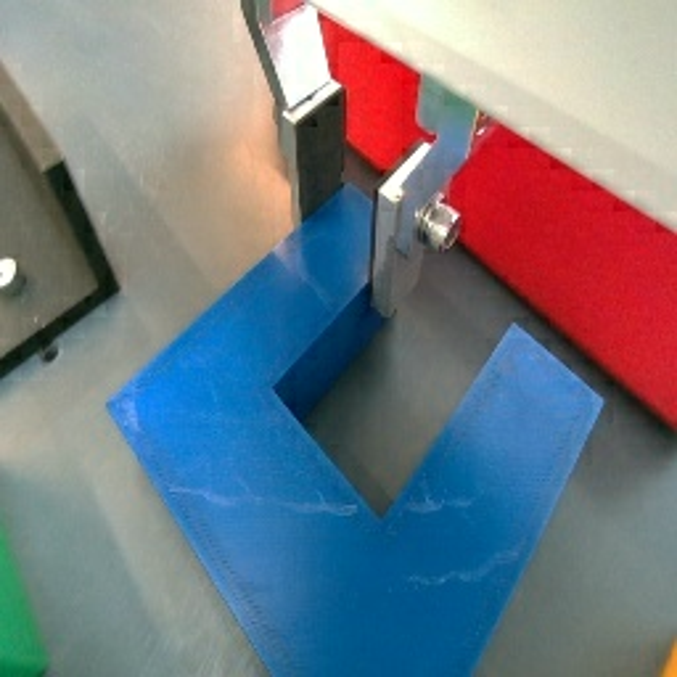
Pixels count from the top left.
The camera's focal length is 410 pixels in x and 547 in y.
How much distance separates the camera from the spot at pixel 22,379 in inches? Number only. 5.8
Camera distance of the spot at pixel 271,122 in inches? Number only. 8.6
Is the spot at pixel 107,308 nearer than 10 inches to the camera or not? Yep
